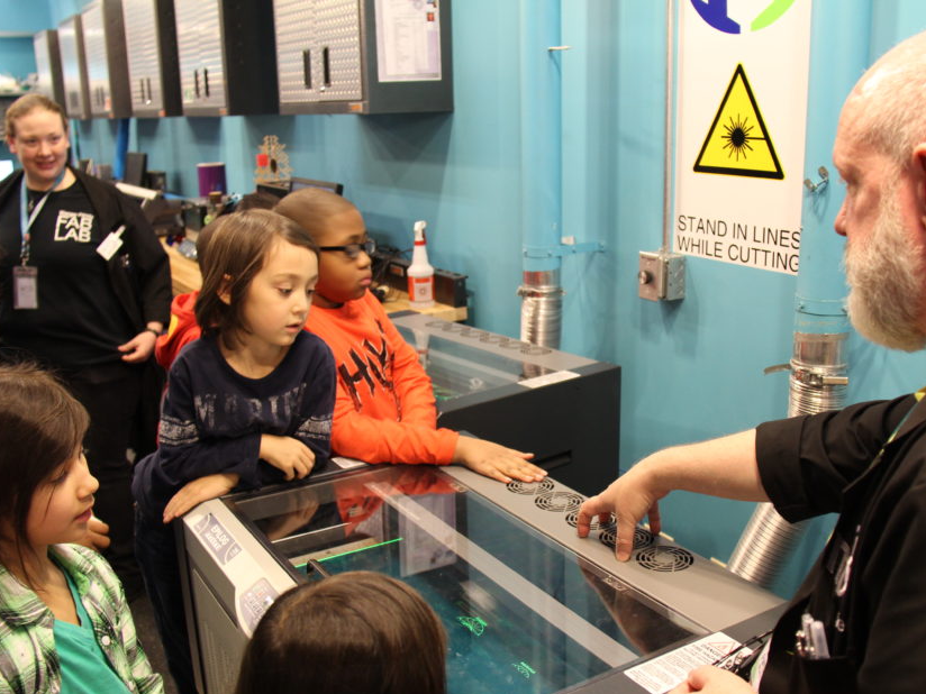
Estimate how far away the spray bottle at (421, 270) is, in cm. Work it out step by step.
Endpoints: (419, 220), (421, 309)
Real span ≈ 30.6 cm
Apparent span = sqrt((421 - 419)^2 + (309 - 220)^2) = 89 px
Focal length ≈ 900 px
Depth = focal length * real span / apparent span = 900 * 30.6 / 89 = 309.4 cm
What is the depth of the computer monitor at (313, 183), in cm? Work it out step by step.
Endpoints: (290, 183), (343, 188)
Real span ≈ 20.8 cm
Apparent span = sqrt((343 - 290)^2 + (188 - 183)^2) = 53 px
Depth = focal length * real span / apparent span = 900 * 20.8 / 53 = 353.2 cm
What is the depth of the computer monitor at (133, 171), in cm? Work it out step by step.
Endpoints: (135, 151), (135, 185)
Real span ≈ 22.3 cm
Apparent span = 185 - 151 = 34 px
Depth = focal length * real span / apparent span = 900 * 22.3 / 34 = 590.3 cm
